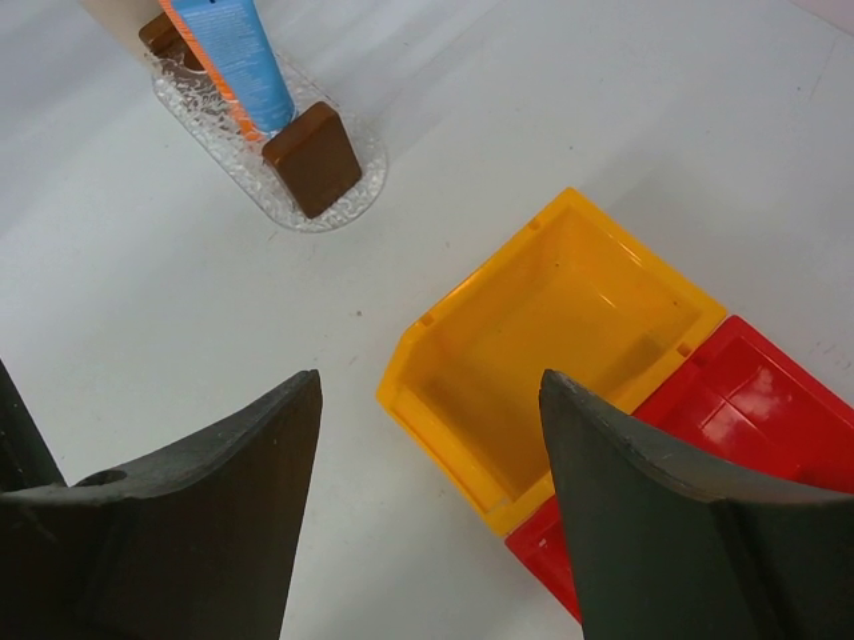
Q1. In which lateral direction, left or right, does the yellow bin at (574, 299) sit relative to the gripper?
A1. Right, I think.

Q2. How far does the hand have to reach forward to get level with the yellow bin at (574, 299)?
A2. About 6.7 in, forward only.

